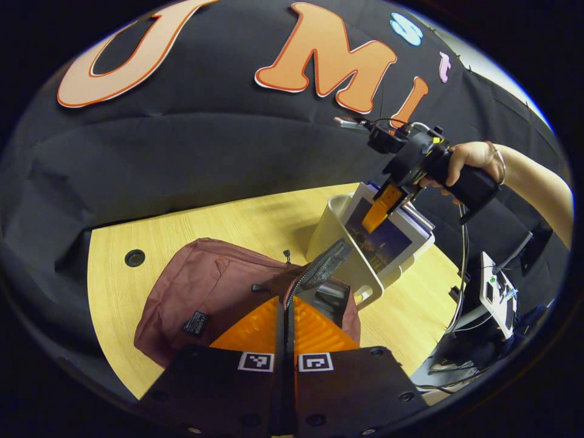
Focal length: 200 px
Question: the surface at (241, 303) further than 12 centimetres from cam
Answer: Yes.

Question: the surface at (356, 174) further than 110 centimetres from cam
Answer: No.

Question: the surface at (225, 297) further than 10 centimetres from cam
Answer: Yes.

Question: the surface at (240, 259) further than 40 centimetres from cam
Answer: No.

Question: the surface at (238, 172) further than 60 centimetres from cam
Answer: No.

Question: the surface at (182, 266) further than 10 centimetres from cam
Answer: Yes.

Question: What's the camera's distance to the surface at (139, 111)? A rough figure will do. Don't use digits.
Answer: Twenty centimetres.

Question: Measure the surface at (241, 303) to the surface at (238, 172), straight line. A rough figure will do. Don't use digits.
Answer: Thirty-four centimetres.

